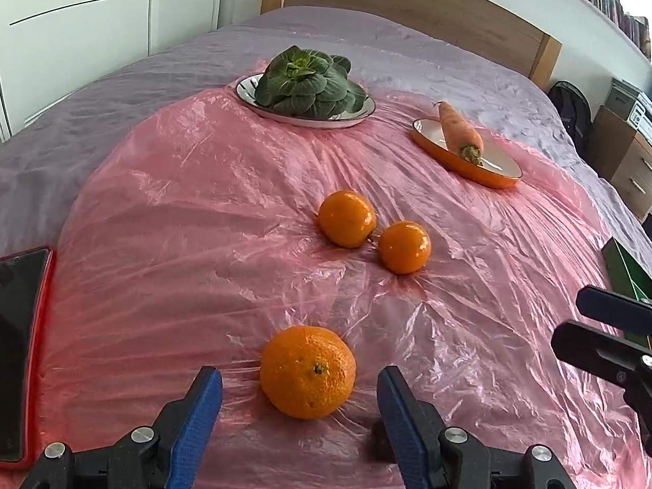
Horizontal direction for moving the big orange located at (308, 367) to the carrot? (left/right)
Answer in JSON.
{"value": "right"}
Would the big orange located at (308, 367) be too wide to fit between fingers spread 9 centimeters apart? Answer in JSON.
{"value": false}
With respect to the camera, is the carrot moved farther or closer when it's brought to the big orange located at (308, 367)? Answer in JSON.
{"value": "closer"}
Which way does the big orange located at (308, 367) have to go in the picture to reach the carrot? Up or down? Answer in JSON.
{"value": "up"}
